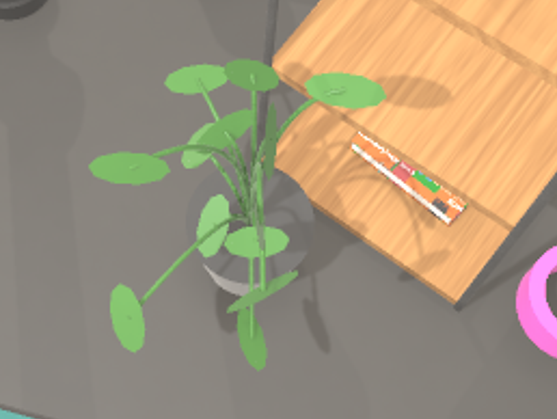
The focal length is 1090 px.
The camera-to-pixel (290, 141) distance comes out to 114.6 centimetres.
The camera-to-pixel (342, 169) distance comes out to 113.9 centimetres.
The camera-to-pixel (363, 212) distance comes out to 112.5 centimetres.
